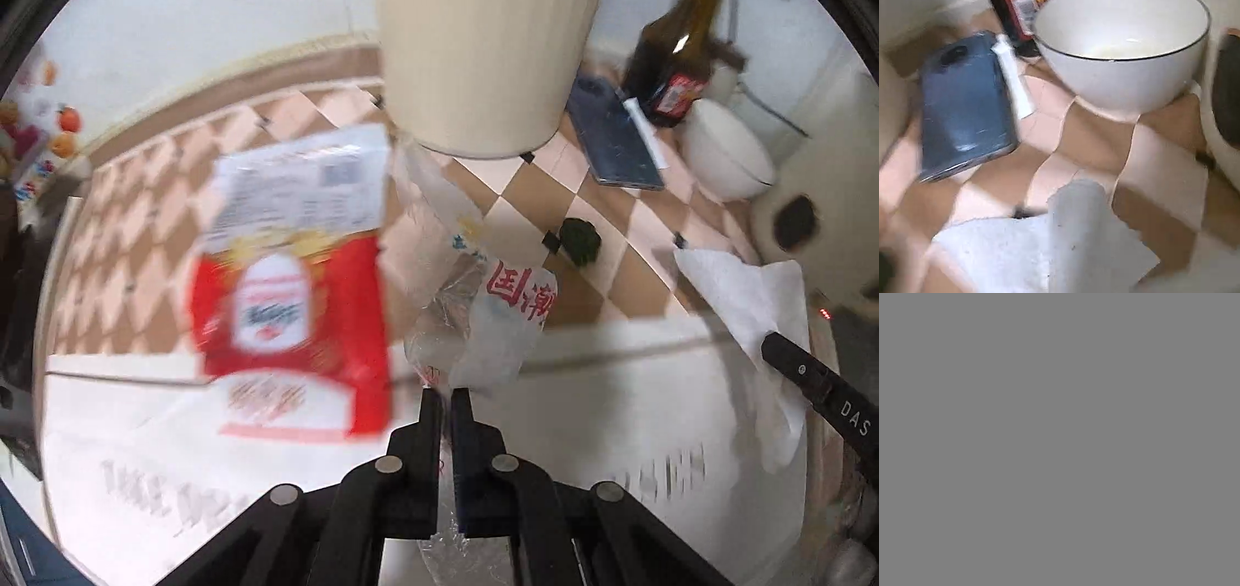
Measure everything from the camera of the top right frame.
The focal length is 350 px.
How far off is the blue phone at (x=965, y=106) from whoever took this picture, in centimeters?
From the viewpoint of this photo, the blue phone at (x=965, y=106) is 26.8 centimeters away.
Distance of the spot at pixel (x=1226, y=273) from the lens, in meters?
From the viewpoint of this photo, the spot at pixel (x=1226, y=273) is 0.157 meters away.
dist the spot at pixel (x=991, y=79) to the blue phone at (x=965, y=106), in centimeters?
The spot at pixel (x=991, y=79) and the blue phone at (x=965, y=106) sit about 3.2 centimeters from each other.
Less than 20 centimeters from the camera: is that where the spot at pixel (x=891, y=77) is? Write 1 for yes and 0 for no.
0
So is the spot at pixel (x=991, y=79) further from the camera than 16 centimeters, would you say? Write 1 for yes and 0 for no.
1
